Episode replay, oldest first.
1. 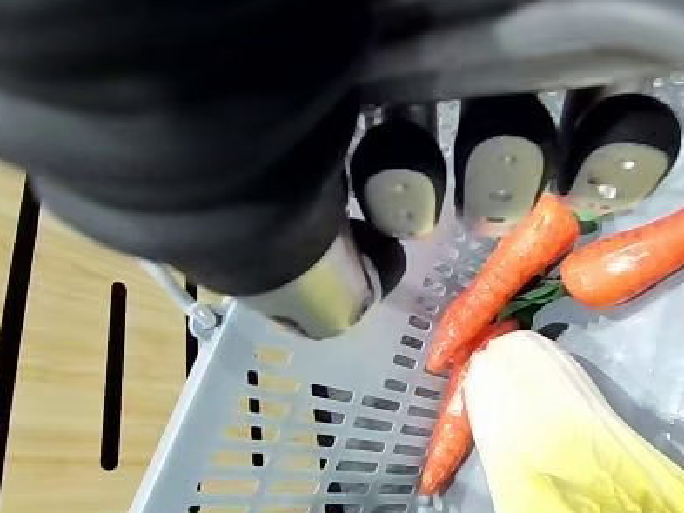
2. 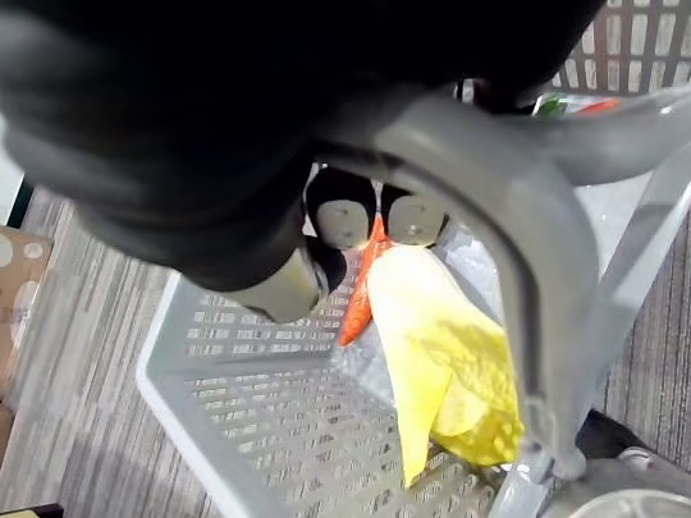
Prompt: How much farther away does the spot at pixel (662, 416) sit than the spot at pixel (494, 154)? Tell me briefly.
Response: Something like 399mm.

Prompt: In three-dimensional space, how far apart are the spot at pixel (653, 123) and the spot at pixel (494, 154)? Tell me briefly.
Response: 33mm

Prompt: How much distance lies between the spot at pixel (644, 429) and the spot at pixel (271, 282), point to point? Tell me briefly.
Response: Roughly 562mm.

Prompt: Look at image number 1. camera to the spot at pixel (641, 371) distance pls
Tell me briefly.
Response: Estimated at 283mm.

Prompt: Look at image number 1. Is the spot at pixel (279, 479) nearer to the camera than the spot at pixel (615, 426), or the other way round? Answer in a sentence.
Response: The closer one is the spot at pixel (615, 426).

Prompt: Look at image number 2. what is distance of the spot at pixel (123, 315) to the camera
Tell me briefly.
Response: Estimated at 1111mm.

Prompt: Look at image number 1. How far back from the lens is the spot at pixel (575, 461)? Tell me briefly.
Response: Approximately 251mm.

